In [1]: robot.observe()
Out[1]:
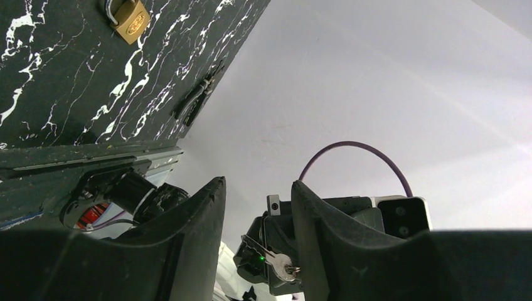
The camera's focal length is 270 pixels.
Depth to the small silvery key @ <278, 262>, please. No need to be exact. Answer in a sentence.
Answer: Measured from the camera, the small silvery key @ <278, 262> is 191 millimeters away.
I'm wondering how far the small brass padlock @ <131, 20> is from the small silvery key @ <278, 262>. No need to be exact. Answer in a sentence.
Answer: Between the small silvery key @ <278, 262> and the small brass padlock @ <131, 20>, the distance is 251 millimeters.
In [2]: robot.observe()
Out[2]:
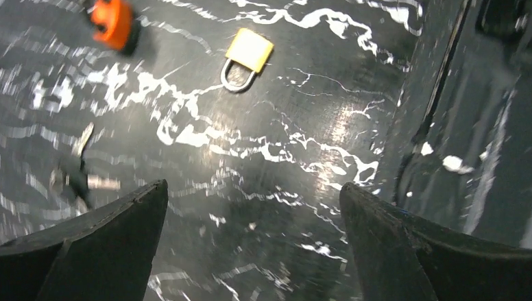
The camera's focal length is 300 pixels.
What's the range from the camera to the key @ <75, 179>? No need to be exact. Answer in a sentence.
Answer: The photo places the key @ <75, 179> at a depth of 287 millimeters.
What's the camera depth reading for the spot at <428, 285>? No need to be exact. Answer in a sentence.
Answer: Along the camera's viewing axis, the spot at <428, 285> is 74 millimeters out.
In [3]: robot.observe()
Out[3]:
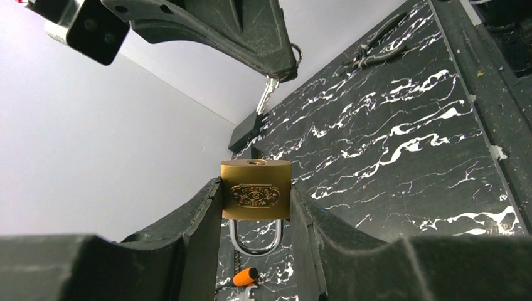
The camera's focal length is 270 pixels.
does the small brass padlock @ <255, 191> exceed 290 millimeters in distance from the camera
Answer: no
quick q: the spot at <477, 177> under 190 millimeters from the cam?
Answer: no
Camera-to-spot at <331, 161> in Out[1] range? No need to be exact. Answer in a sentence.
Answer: The photo places the spot at <331, 161> in Out[1] at a depth of 730 millimeters.
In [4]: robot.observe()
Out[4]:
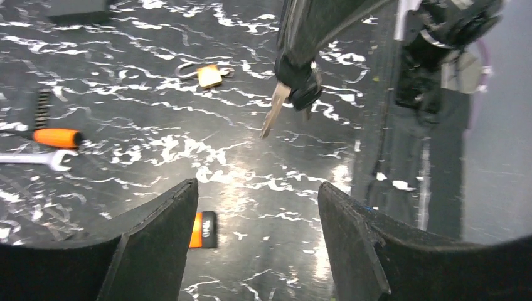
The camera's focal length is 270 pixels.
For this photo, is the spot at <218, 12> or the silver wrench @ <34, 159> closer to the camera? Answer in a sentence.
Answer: Between the spot at <218, 12> and the silver wrench @ <34, 159>, the lens is nearest to the silver wrench @ <34, 159>.
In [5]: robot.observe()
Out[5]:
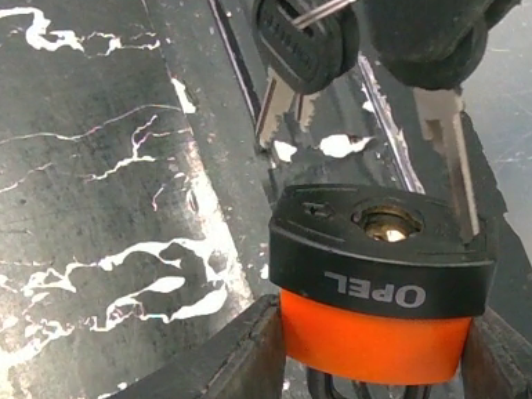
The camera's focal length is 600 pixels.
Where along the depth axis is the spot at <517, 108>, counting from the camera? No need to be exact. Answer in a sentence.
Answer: From the lens, the spot at <517, 108> is about 351 millimeters away.
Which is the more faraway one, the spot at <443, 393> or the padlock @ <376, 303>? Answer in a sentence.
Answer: Of the spot at <443, 393> and the padlock @ <376, 303>, the one farther from the camera is the spot at <443, 393>.
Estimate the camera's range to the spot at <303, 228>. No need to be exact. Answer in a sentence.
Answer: The depth of the spot at <303, 228> is 116 millimeters.
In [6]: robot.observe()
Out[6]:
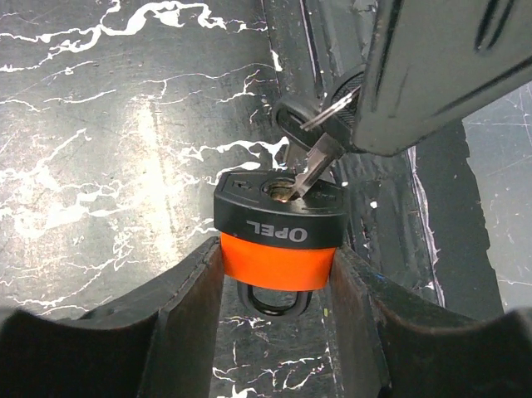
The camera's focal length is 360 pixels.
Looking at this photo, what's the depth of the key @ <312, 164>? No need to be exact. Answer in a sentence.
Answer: The z-distance from the camera to the key @ <312, 164> is 120 millimeters.
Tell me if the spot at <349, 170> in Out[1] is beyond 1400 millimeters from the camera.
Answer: no
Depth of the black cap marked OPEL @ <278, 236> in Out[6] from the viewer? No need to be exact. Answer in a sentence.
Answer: Seen from the camera, the black cap marked OPEL @ <278, 236> in Out[6] lies at a depth of 118 millimeters.
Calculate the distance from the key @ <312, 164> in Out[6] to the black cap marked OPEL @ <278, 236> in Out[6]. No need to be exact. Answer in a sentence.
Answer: The estimated distance from the black cap marked OPEL @ <278, 236> in Out[6] to the key @ <312, 164> in Out[6] is 27 millimeters.
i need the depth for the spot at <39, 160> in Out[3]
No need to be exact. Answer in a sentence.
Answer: The spot at <39, 160> in Out[3] lies at roughly 626 millimeters from the camera.
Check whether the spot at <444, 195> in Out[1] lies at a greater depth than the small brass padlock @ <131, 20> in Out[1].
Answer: yes
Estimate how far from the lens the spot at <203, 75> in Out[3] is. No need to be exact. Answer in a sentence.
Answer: The range from the camera to the spot at <203, 75> in Out[3] is 883 millimeters.
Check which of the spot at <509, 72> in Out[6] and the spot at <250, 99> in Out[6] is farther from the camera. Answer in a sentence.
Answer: Looking at the spot at <509, 72> in Out[6] and the spot at <250, 99> in Out[6], the one further back is the spot at <250, 99> in Out[6].
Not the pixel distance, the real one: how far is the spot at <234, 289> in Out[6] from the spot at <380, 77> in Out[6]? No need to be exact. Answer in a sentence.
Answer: The segment joining the spot at <234, 289> in Out[6] and the spot at <380, 77> in Out[6] has a length of 227 millimeters.
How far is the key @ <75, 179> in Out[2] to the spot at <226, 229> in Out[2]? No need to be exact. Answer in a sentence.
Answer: As the crow flies, the key @ <75, 179> in Out[2] to the spot at <226, 229> in Out[2] is 158 millimeters.
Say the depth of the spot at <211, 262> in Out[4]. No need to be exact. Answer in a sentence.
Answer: The spot at <211, 262> in Out[4] appears at a camera distance of 350 millimeters.
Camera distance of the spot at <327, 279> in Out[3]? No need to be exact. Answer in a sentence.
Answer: From the lens, the spot at <327, 279> in Out[3] is about 60 millimeters away.
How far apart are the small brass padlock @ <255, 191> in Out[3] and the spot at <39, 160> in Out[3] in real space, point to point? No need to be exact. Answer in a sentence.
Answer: Measured in 3D, the distance from the small brass padlock @ <255, 191> in Out[3] to the spot at <39, 160> in Out[3] is 708 millimeters.
